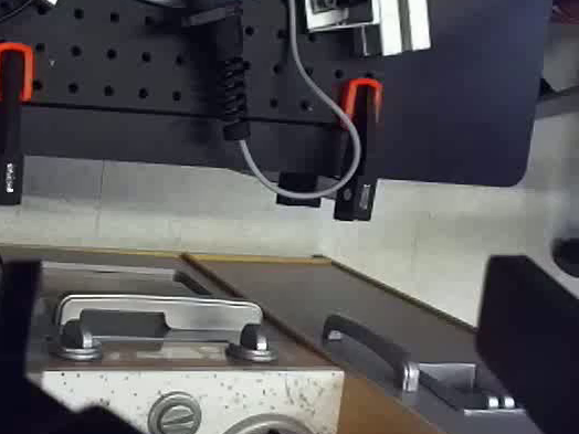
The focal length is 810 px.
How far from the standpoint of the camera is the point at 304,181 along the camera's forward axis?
0.653 metres

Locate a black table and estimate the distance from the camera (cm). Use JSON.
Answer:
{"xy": [138, 93], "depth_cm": 56.6}

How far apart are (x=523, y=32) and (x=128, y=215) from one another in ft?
2.505

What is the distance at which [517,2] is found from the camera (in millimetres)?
693

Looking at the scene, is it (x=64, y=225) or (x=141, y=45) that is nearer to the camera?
(x=141, y=45)

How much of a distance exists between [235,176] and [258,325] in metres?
0.548

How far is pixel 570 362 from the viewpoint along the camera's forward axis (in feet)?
0.454

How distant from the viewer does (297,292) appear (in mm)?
1113

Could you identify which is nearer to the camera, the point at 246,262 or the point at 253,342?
the point at 253,342

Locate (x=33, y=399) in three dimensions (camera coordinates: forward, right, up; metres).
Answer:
(0.101, -0.033, -0.024)

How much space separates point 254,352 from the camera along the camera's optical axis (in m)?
0.827

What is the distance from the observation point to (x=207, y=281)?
3.674ft

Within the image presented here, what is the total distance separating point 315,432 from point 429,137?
32.4 centimetres

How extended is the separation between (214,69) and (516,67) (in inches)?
10.38

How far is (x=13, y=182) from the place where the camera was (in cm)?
53.6

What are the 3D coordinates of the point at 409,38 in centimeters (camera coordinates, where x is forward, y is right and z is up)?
(60.3, 8.3, 12.8)

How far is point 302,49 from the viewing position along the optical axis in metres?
0.610

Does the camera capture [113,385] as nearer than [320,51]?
No
